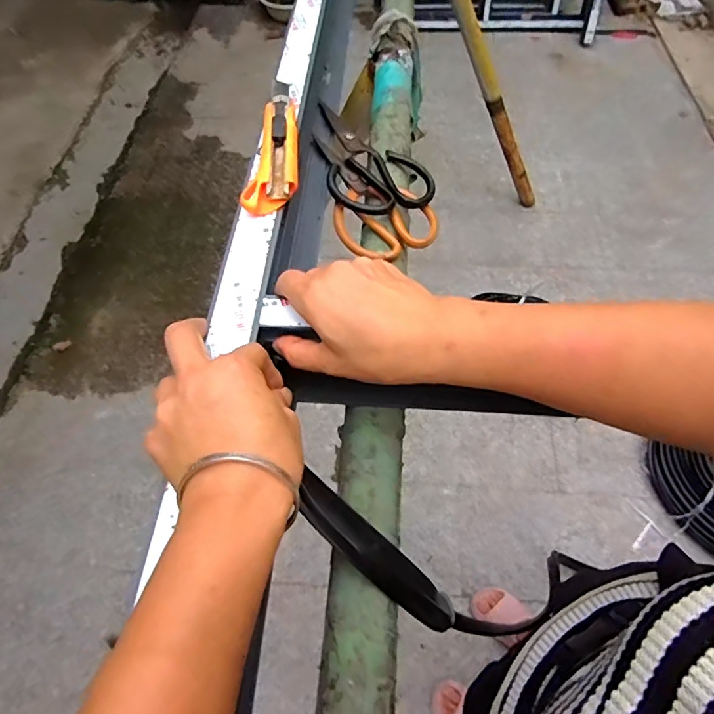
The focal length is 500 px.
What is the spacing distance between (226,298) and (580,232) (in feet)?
6.339

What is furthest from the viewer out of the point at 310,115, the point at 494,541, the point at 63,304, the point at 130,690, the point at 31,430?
the point at 63,304

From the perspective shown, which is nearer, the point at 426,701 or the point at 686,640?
the point at 686,640

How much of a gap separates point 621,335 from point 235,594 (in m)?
0.234

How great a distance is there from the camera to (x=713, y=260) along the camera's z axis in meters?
1.918

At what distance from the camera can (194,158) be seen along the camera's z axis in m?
2.275

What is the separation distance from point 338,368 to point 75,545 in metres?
1.266

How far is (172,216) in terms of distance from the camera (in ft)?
6.659

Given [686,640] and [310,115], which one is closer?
[686,640]

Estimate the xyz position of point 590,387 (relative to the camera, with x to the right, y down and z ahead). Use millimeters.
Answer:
(128, 17, 273)

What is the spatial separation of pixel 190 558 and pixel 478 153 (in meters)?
2.274

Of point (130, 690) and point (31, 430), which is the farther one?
point (31, 430)

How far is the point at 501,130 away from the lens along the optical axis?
1.808 meters

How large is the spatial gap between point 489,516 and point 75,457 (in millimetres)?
1229

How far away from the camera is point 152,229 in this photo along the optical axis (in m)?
2.008

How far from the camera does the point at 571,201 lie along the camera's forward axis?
81.47 inches

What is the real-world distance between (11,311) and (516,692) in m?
1.970

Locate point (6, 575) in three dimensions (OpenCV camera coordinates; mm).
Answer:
(-916, 571, 1305)

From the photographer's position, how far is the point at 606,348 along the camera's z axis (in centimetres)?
26.8

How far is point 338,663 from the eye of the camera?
317 millimetres

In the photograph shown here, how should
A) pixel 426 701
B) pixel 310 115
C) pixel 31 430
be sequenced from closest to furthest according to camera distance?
pixel 310 115
pixel 426 701
pixel 31 430

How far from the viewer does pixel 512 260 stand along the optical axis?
1936mm

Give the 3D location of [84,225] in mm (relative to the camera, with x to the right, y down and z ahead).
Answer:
(-1102, -532, 2017)
